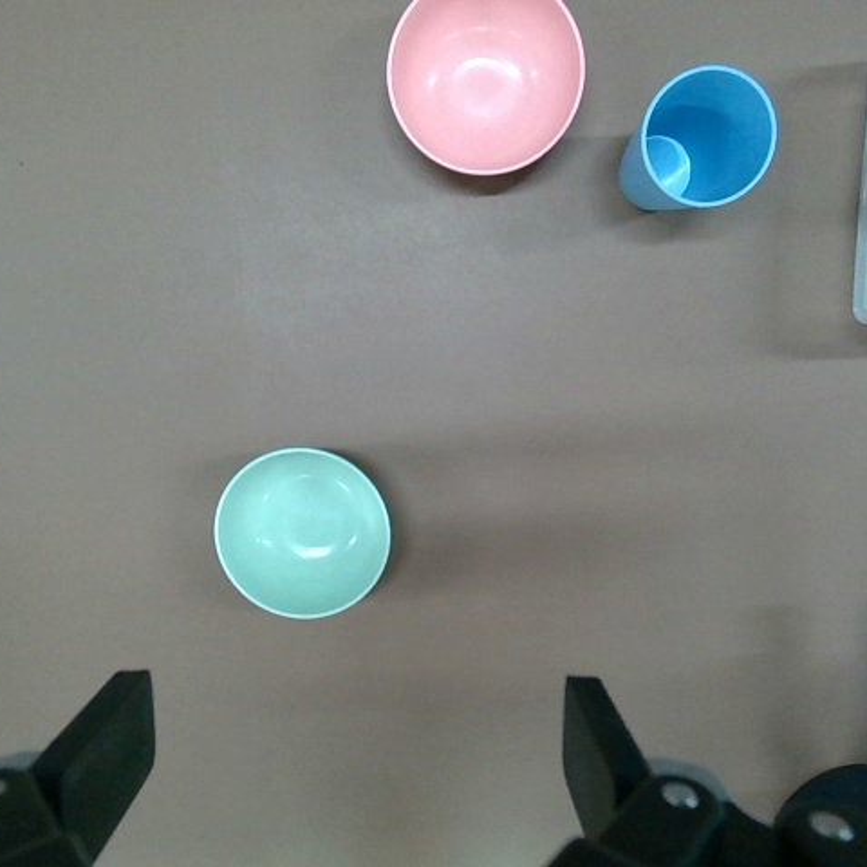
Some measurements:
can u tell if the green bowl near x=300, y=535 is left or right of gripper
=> Left.
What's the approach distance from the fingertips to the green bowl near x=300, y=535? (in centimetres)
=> 40.9 cm.
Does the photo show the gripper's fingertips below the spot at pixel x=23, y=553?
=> Yes.
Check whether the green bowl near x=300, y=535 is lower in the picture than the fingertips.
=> No.
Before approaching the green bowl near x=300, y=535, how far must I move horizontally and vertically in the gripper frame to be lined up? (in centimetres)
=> Left: 7.6 cm, down: 7.0 cm.
